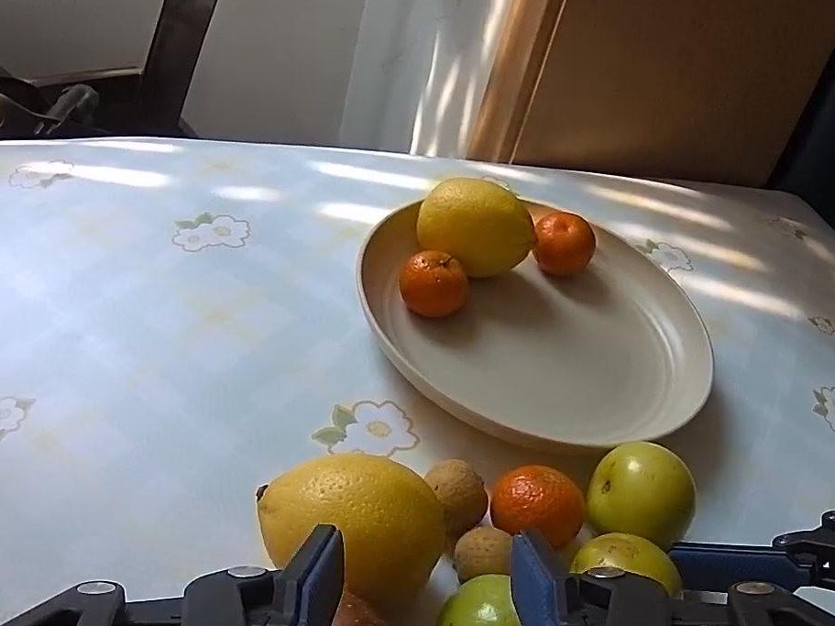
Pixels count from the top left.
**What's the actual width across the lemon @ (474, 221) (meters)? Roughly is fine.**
about 0.06 metres

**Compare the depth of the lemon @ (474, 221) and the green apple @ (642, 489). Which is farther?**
the lemon

